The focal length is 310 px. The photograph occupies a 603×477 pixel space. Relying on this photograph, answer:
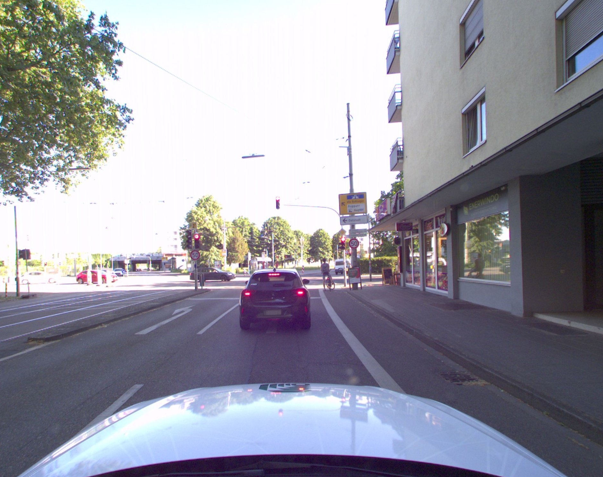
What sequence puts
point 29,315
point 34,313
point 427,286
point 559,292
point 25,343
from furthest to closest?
point 427,286
point 34,313
point 29,315
point 559,292
point 25,343

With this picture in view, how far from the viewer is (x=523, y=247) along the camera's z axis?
743cm

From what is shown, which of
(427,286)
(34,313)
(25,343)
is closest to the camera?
(25,343)

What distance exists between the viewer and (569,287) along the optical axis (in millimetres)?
7334

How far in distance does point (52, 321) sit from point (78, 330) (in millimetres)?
2778

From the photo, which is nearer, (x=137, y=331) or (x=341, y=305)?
(x=137, y=331)

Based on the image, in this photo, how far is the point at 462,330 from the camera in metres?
6.33

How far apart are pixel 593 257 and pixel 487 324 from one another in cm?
320

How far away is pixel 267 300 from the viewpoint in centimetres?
706

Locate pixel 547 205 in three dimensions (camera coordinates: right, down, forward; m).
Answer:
(5.48, -0.69, 7.50)

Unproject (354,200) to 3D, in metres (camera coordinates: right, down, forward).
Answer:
(2.89, -2.04, 17.98)

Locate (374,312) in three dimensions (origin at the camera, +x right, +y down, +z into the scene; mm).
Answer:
(2192, 2277, 9625)

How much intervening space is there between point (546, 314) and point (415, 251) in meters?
8.71

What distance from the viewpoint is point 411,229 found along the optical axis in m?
14.2

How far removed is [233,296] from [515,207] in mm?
11444

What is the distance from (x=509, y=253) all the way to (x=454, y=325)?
2.43m

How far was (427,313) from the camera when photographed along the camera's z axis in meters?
8.23

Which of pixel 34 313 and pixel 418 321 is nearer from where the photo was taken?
pixel 418 321

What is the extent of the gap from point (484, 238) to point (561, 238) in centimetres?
298

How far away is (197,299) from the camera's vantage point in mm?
13726

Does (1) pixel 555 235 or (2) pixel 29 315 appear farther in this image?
(2) pixel 29 315

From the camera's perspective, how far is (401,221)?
563 inches

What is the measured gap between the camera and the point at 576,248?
290 inches
